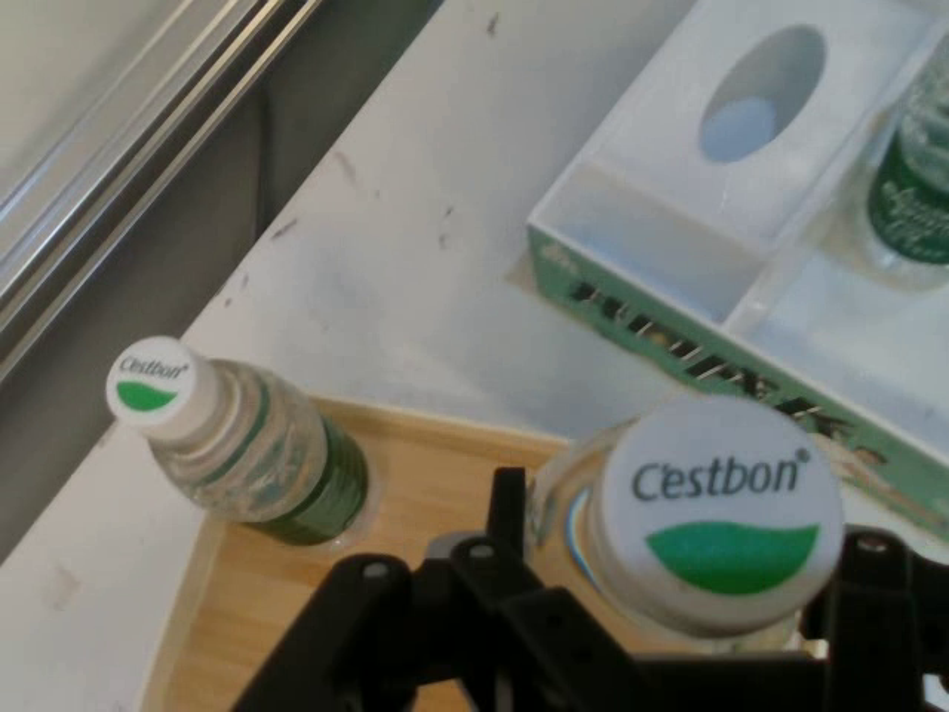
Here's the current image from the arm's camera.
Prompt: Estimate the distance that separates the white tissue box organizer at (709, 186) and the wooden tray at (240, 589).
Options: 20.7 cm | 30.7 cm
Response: 30.7 cm

